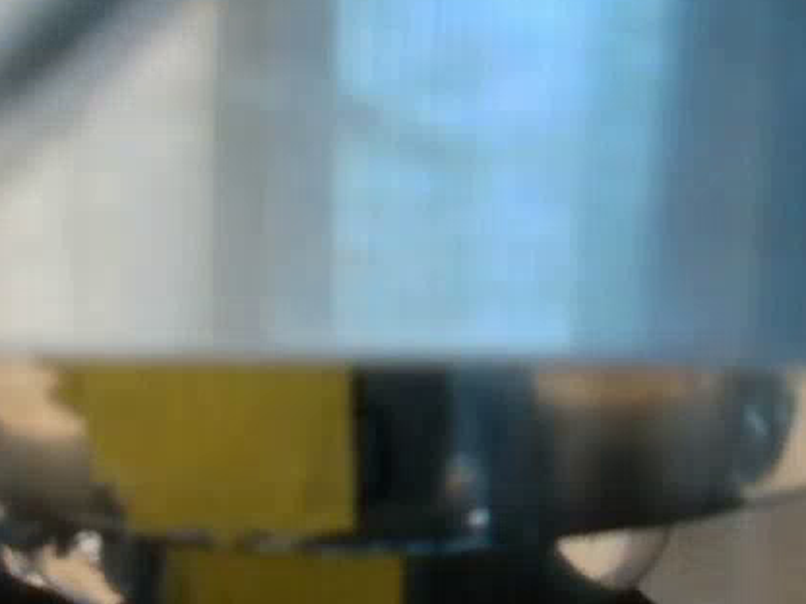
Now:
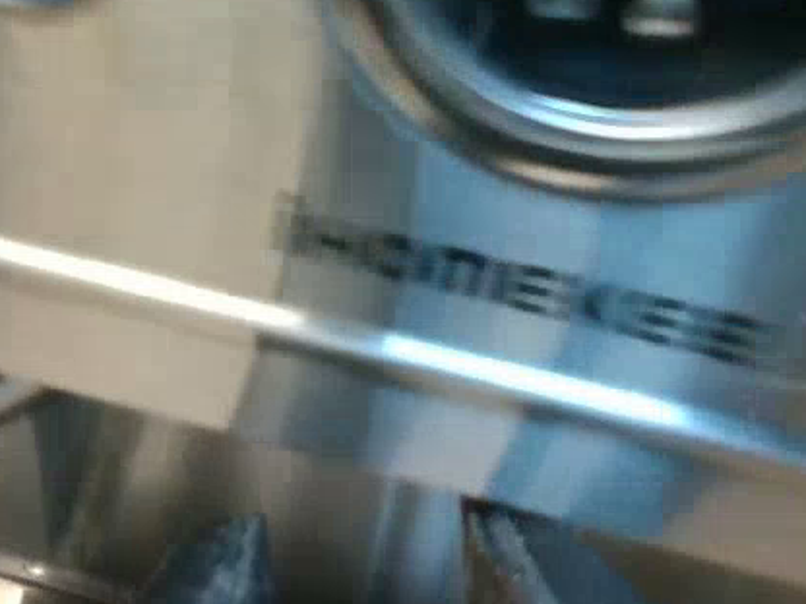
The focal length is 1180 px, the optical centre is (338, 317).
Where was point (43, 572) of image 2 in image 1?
out of view
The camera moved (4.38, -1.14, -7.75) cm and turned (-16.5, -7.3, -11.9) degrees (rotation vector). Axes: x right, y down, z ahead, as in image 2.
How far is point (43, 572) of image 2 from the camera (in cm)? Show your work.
In image 1: out of view, so can't triangulate
Depth by eye ≈ 30.3 cm
